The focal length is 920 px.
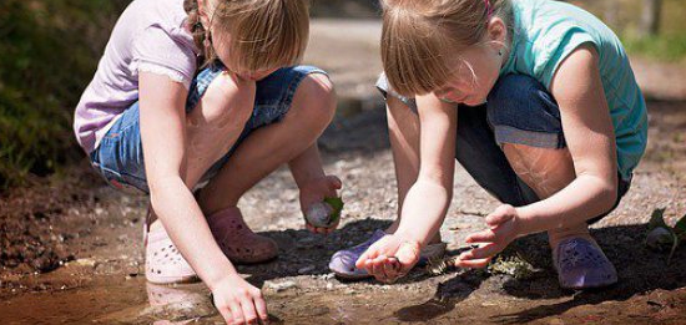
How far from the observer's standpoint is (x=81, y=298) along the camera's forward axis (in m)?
2.66

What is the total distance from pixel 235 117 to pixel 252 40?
15.4 inches

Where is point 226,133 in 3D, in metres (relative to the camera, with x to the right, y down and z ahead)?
(-0.34, -0.08, 2.74)

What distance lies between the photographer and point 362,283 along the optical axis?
2617mm

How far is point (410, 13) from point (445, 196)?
1.74 feet

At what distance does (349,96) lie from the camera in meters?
5.72

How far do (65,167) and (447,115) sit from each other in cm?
217

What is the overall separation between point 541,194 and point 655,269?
401mm

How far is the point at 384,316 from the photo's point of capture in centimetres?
233

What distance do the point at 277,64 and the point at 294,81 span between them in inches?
17.1

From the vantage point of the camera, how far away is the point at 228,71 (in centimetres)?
263

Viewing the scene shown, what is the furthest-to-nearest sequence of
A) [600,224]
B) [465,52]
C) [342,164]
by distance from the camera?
[342,164]
[600,224]
[465,52]

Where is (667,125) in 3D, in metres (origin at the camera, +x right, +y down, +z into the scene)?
(1.62, -0.19, 4.54)

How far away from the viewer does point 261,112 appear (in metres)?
2.87

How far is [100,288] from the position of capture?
2.75 metres

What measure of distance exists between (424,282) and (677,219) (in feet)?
2.99

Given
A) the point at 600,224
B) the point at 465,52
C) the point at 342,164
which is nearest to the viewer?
the point at 465,52

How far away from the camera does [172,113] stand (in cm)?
244

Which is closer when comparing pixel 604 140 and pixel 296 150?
pixel 604 140

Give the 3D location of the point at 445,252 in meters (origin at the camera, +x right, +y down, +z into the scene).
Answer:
(0.31, 0.27, 2.78)

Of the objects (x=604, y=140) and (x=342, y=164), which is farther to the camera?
(x=342, y=164)

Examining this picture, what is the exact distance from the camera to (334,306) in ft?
8.01

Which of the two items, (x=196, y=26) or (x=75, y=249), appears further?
(x=75, y=249)
